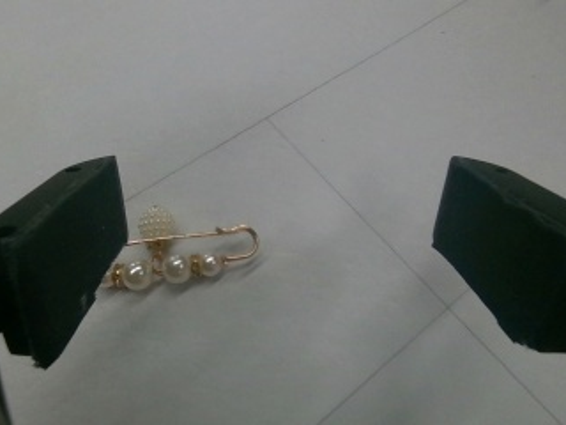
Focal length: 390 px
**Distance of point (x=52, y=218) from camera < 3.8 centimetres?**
no

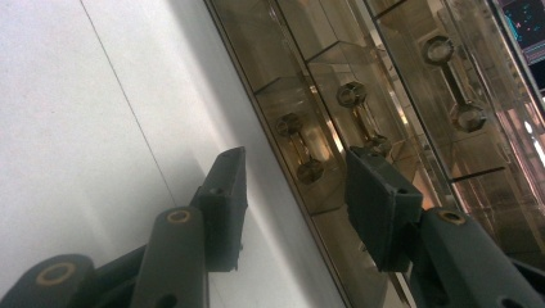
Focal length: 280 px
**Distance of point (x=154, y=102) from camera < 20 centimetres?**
yes

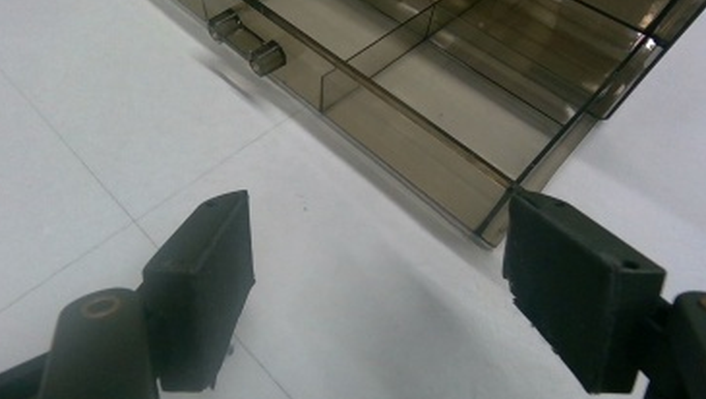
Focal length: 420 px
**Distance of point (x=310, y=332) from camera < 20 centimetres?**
yes

